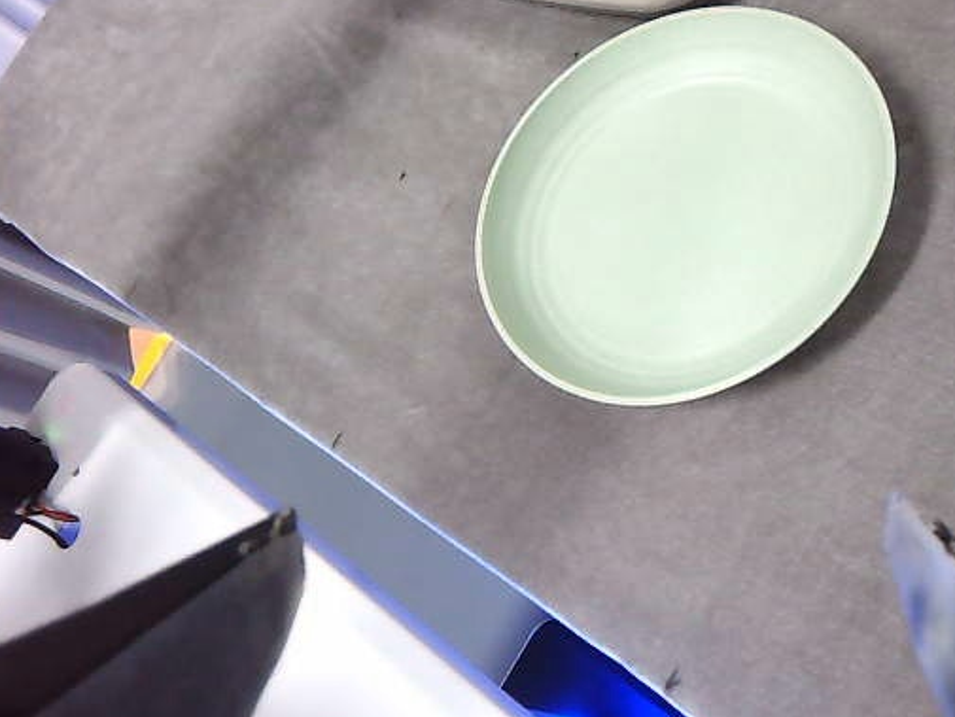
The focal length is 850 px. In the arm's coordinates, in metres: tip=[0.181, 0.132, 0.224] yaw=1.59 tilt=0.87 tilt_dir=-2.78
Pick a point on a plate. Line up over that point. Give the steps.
Plate: at (685, 201)
Going straight down, the gripper lands at: (817, 668)
Offset right in the picture: about -0.038 m
Offset up in the picture: about 0.208 m
Picture right, in the arm's axes = (cos(yaw), sin(yaw)) = (cos(1.59), sin(1.59)) = (-0.019, 1.000)
Picture up, in the arm's axes = (-sin(yaw), cos(yaw)) = (-1.000, -0.019)
Move = offset right * picture right + offset up * picture up = -0.038 * (-0.019, 1.000) + 0.208 * (-1.000, -0.019) = (-0.207, -0.042) m
Target = tip + move = (0.181, 0.132) + (-0.207, -0.042) = (-0.026, 0.090) m
Length of the move = sqrt((-0.207)^2 + (-0.042)^2) = 0.211 m
Lined up before the move (within 0.02 m)? 0.211 >= 0.02, so no
